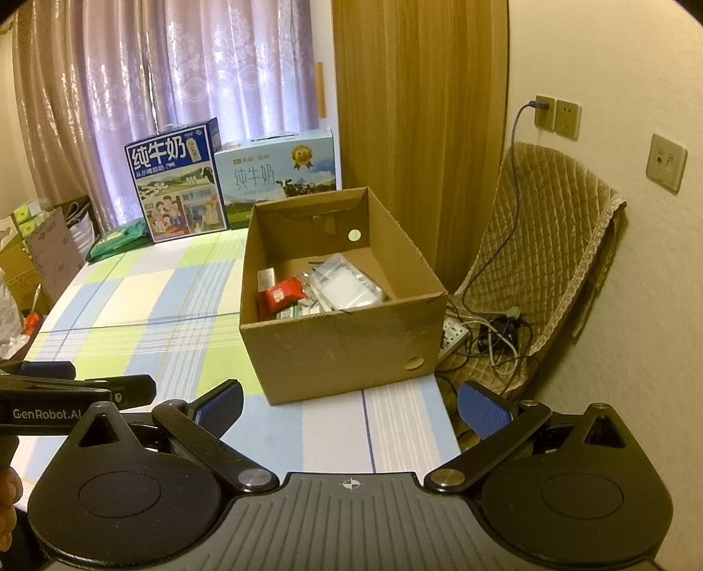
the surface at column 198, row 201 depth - 0.709 m
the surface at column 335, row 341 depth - 0.334 m
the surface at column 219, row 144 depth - 0.684 m
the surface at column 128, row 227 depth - 0.735 m
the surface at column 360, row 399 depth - 0.387 m
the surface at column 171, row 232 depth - 0.745 m
